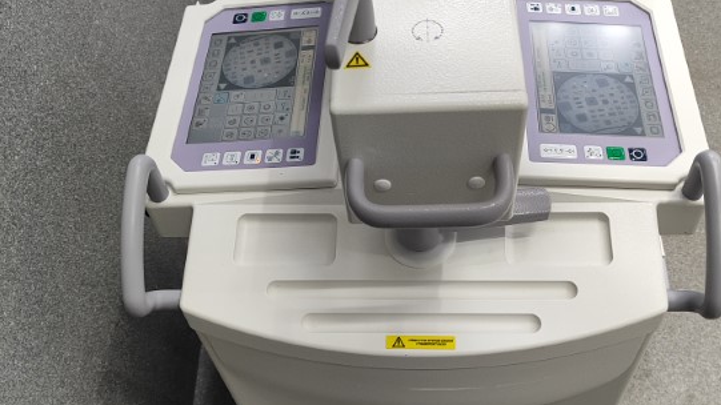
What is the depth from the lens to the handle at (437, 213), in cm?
76.9
